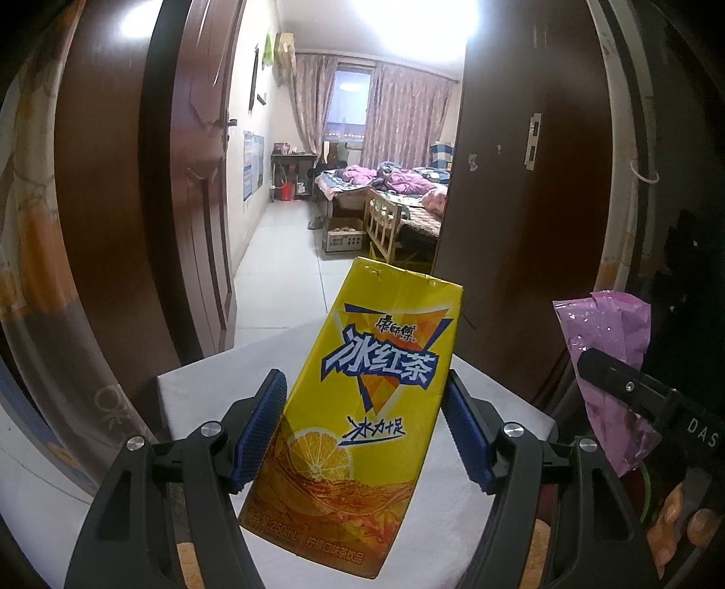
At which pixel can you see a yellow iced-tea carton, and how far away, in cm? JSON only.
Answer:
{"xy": [363, 408], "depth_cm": 9.3}

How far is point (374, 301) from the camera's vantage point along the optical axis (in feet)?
0.374

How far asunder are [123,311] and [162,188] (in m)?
0.234

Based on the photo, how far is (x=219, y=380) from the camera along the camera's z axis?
42.3 centimetres

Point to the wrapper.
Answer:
(607,345)

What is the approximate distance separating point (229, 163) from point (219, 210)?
665 mm

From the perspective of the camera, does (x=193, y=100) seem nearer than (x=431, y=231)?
Yes

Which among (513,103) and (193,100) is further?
(513,103)

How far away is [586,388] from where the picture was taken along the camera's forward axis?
0.127 m

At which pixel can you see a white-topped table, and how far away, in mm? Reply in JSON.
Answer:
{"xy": [204, 390], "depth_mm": 398}

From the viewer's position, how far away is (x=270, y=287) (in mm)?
1599

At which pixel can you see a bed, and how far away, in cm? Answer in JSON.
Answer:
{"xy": [399, 186], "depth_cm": 229.7}

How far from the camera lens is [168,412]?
0.342 meters

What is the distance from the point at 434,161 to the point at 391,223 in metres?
3.028

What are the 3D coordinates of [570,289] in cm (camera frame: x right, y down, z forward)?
(38.8, -3.0, 41.0)

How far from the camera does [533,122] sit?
16.73 inches

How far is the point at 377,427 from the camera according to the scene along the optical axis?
3.52 inches

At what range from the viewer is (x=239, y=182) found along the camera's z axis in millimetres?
1665

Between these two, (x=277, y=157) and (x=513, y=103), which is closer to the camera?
(x=513, y=103)

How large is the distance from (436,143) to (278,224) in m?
2.945

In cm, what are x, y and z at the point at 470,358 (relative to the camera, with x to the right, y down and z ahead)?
(32.3, 15.6, 77.1)
